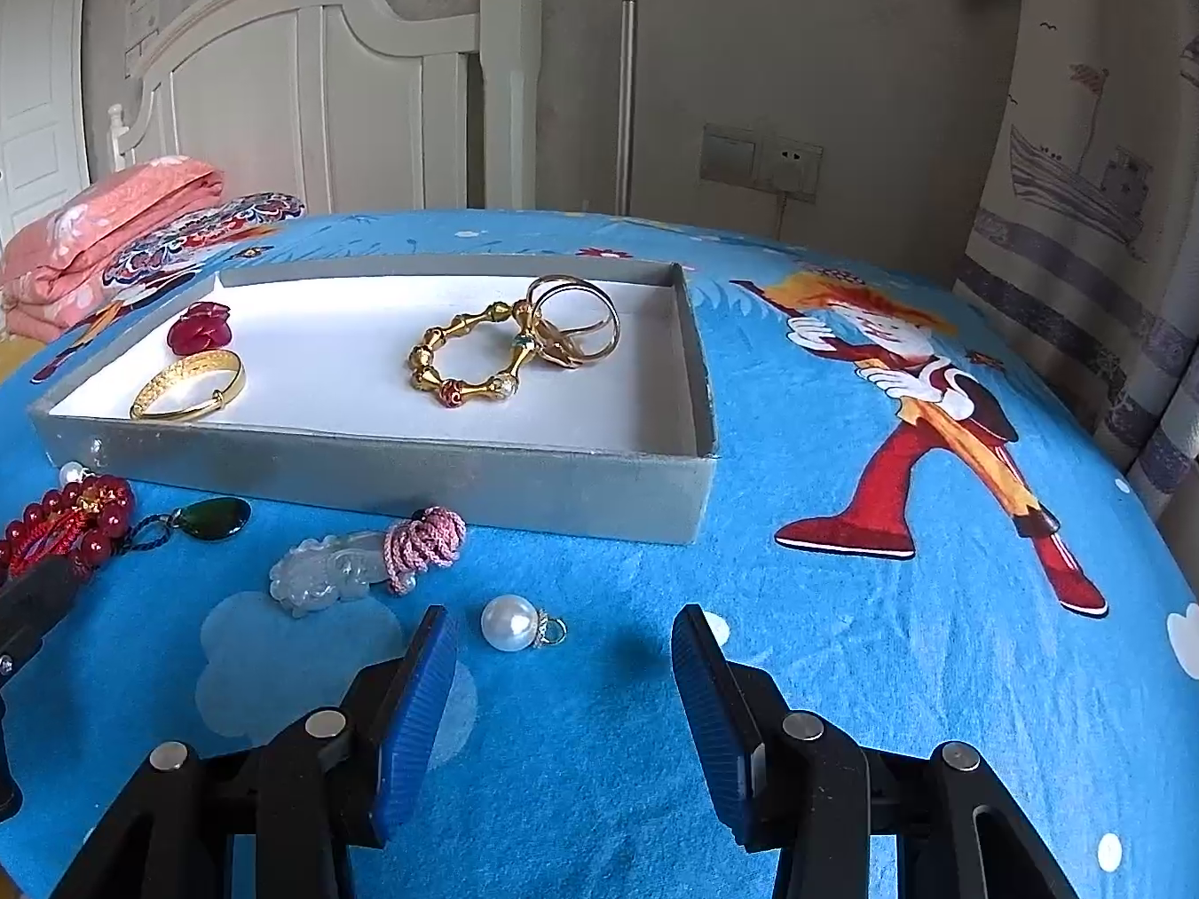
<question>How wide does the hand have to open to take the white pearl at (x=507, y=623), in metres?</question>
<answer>around 0.014m</answer>
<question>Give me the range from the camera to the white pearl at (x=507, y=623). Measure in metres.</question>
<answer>around 0.125m</answer>
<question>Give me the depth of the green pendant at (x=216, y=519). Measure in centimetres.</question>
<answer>around 15.4cm</answer>
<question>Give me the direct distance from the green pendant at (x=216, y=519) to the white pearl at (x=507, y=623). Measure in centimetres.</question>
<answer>around 10.7cm</answer>
